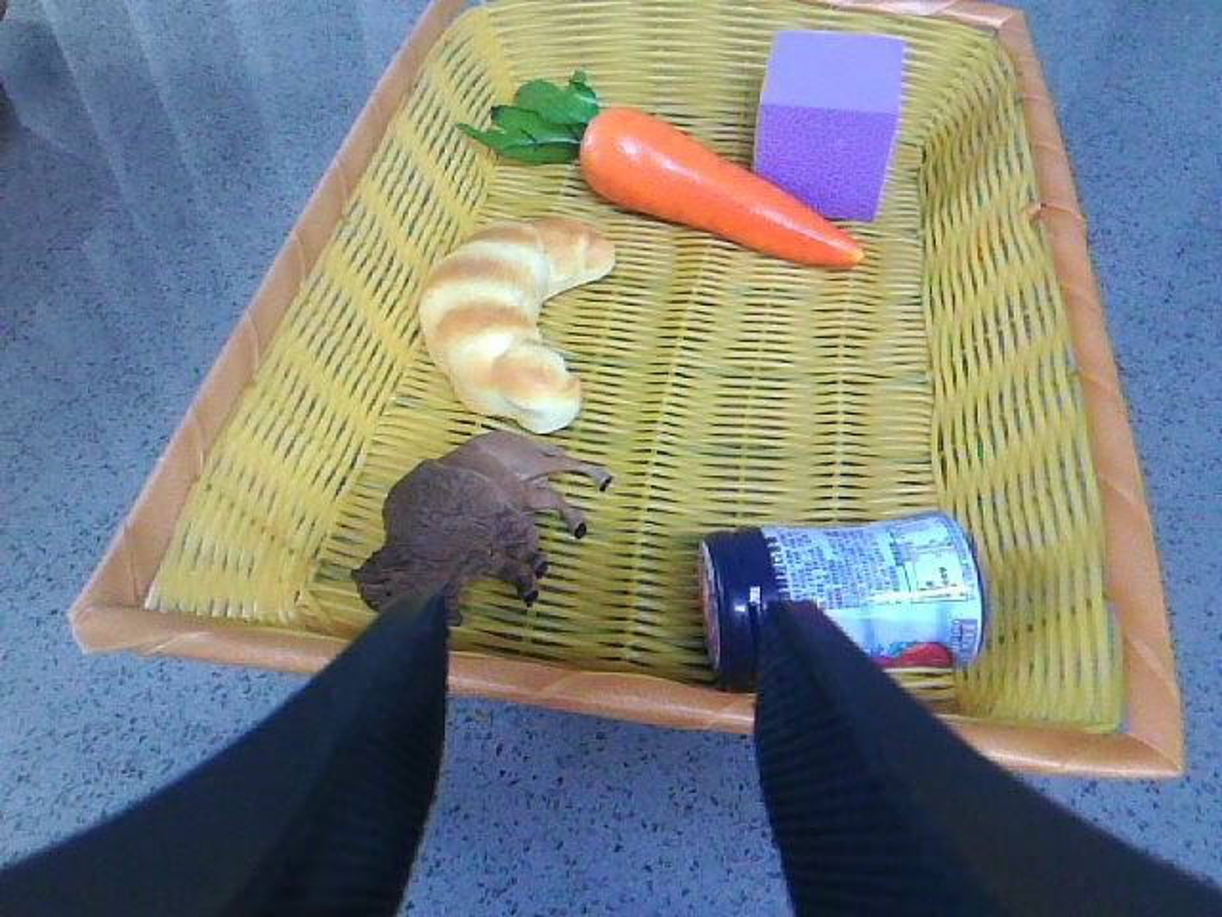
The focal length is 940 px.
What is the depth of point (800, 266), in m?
0.43
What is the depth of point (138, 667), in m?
0.33
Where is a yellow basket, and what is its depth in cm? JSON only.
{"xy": [940, 373], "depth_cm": 38.3}
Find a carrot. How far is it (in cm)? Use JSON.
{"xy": [638, 161], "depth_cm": 43.3}
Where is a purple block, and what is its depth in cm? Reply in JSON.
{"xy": [833, 85], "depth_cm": 41.5}
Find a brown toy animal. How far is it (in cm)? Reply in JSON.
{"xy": [455, 514], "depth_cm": 31.2}
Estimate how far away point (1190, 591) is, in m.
0.34
